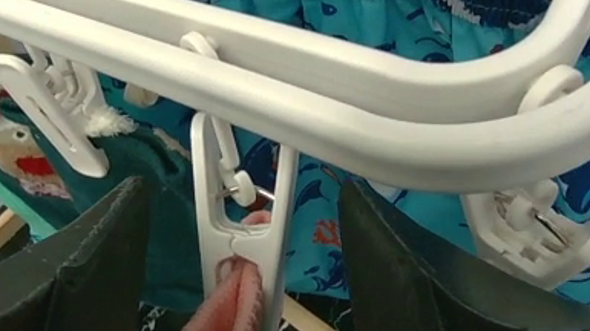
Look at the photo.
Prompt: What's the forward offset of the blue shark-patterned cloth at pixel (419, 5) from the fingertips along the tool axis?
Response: Roughly 11.2 cm

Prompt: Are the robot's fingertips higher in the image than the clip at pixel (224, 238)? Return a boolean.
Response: True

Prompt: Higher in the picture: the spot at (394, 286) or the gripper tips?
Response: The gripper tips

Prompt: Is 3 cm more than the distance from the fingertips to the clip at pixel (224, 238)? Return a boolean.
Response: True

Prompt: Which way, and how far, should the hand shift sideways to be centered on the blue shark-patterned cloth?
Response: Right by 7.2 cm

